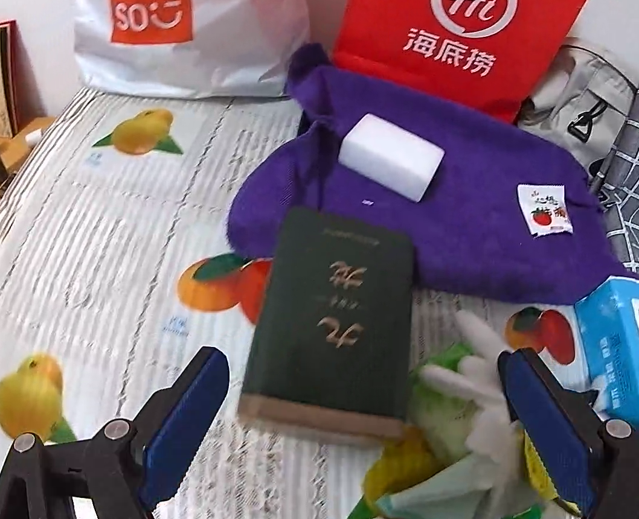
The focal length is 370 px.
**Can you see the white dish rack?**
nope

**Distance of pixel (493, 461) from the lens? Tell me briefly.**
I'd estimate 17 centimetres.

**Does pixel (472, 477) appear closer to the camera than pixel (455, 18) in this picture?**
yep

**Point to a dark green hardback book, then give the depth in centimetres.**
(336, 320), 18 centimetres

